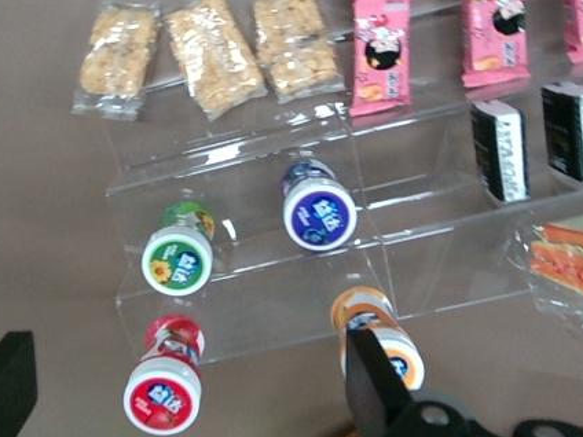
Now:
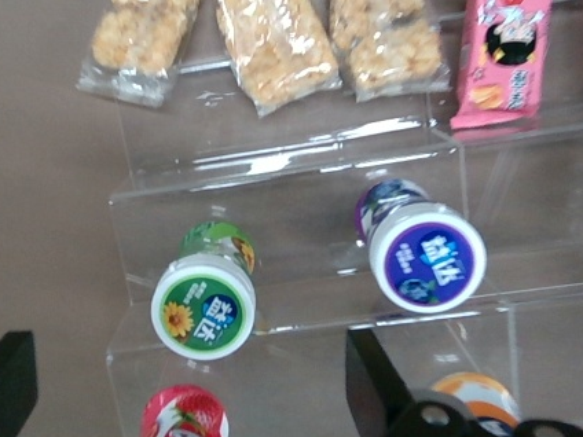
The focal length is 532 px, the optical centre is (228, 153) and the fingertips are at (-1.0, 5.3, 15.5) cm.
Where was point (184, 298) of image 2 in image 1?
[163, 256]
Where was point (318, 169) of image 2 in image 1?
[256, 156]
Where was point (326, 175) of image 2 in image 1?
[261, 160]
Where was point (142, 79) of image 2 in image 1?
[119, 101]
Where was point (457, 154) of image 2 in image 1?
[349, 138]
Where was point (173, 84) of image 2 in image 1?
[144, 101]
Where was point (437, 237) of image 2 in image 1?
[323, 200]
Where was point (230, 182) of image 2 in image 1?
[192, 171]
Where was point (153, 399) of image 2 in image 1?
[151, 325]
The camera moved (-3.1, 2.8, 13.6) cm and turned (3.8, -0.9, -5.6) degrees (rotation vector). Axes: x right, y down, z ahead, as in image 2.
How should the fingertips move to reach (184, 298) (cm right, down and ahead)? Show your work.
In image 1: (163, 256)
Lens distortion: small
With the camera's turn undone = (163, 256) rotated by (-3.8, 0.9, 5.6) degrees = (159, 286)
Parallax in x = 159 - 184 = -25 px
Pixels from centre = 159 - 228 = -69 px
Depth = (focal length * move right - pixels from centre * move ahead) / parallax = (532 * (-3.1) - (-69) * 13.6) / (-25) = (-1649.2 - (-938.4)) / (-25) = -710.8 / (-25) = 28.4 cm
Right of the camera = (x - centre x) * depth / focal length = (184 - 228) * 28.4 / 532 = -2.3 cm
Down from the camera = (y - centre y) * depth / focal length = (298 - 153) * 28.4 / 532 = 7.7 cm
From the fingertips = (right, down, depth) - fingertips = (-2.3, 7.7, 28.4) - (-1.0, 5.3, 15.5) = (-1.3, 2.4, 12.9) cm
If I closed now, would that point be between the fingertips? no
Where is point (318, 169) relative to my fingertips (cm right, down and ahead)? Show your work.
In image 1: (256, 156)
Lens distortion: small
With the camera's turn undone = (256, 156) rotated by (-3.8, 0.9, 5.6) degrees = (262, 194)
Parallax in x = 262 - 318 = -56 px
Pixels from centre = 262 - 228 = 34 px
Depth = (focal length * move right - pixels from centre * move ahead) / parallax = (532 * (-3.1) - 34 * 13.6) / (-56) = (-1649.2 - 462.4) / (-56) = -2111.6 / (-56) = 37.7 cm
Right of the camera = (x - centre x) * depth / focal length = (318 - 228) * 37.7 / 532 = 6.4 cm
Down from the camera = (y - centre y) * depth / focal length = (169 - 153) * 37.7 / 532 = 1.1 cm
From the fingertips = (right, down, depth) - fingertips = (6.4, 1.1, 37.7) - (-1.0, 5.3, 15.5) = (7.4, -4.2, 22.2) cm
If I closed now, would that point be between the fingertips? no
